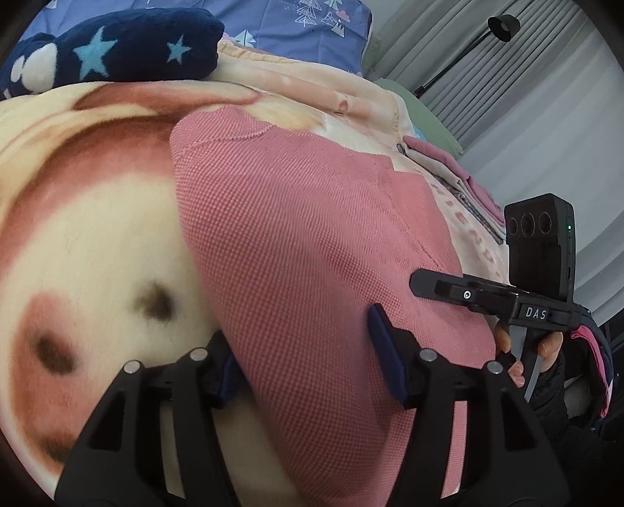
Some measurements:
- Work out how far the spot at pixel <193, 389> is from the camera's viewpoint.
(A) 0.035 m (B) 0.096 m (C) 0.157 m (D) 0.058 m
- (D)
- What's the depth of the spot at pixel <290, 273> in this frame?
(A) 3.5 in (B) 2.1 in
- (A)
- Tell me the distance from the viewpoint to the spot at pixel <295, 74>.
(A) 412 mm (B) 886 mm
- (A)
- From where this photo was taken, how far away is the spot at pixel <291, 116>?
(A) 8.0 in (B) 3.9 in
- (A)
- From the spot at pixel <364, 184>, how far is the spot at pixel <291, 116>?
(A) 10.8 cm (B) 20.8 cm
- (A)
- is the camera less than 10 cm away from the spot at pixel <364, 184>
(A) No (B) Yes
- (A)
